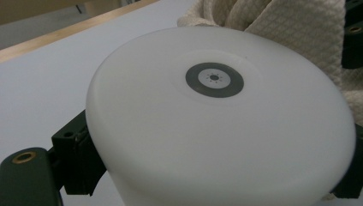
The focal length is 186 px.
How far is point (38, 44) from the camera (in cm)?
34.3
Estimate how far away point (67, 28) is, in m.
0.393
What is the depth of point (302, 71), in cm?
7.7
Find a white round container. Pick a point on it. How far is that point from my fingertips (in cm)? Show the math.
Where the fingertips would meet: at (198, 113), depth ≈ 11.2 cm
White round container: at (222, 116), depth ≈ 6.0 cm
Forward = object depth - fingertip depth = 6.0 - 11.2 = -5.2 cm
Right of the fingertips ≈ 0.3 cm
Down from the fingertips ≈ -0.2 cm
Straight-line distance = √(forward² + right² + down²) = √((-5.2)² + 0.3² + (-0.2)²) = 5.2 cm
